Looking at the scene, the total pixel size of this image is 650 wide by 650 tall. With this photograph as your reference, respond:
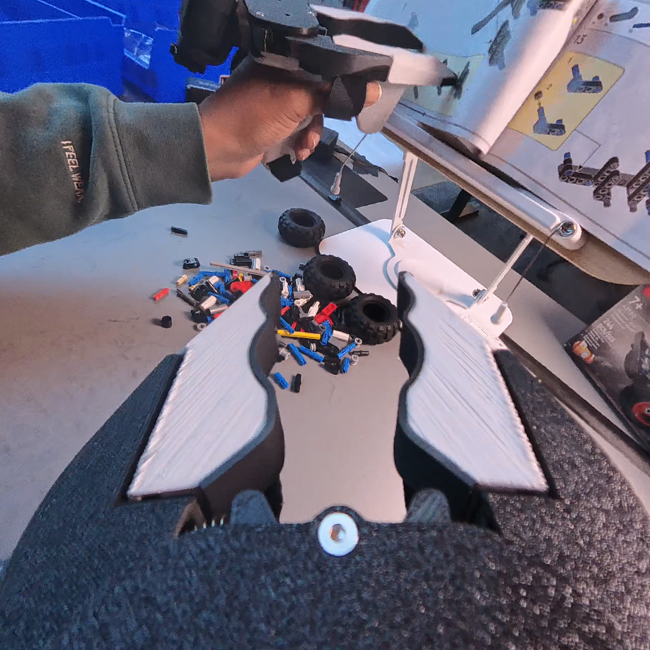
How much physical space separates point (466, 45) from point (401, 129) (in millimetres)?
75

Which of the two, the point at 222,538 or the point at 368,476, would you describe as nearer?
the point at 222,538

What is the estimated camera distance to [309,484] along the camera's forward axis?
0.808 feet

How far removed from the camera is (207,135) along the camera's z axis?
24.1cm

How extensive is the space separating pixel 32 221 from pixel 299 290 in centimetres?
20.3

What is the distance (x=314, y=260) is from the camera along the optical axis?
0.364 m

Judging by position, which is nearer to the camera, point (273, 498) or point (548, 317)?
point (273, 498)

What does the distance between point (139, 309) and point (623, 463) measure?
46.9 cm

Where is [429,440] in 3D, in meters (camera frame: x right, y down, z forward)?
(0.021, 0.023, 0.070)

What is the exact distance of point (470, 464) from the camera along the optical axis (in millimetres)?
65

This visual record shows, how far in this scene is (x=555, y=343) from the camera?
41.9cm

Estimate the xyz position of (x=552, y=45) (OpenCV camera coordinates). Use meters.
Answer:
(0.157, -0.192, 0.223)

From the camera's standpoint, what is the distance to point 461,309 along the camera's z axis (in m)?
0.409

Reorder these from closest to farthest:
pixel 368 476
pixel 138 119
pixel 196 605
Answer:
pixel 196 605, pixel 138 119, pixel 368 476

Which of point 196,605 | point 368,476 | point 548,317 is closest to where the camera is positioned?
point 196,605

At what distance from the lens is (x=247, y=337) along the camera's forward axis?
99 mm

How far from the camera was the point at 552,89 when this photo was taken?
234 millimetres

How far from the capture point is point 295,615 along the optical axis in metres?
0.045

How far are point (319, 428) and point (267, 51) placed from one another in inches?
10.33

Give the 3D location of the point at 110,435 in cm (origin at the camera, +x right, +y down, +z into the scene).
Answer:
(-4.3, 2.2, 7.4)

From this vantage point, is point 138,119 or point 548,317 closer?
point 138,119

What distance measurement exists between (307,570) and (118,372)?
261 millimetres

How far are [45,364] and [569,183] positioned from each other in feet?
1.285
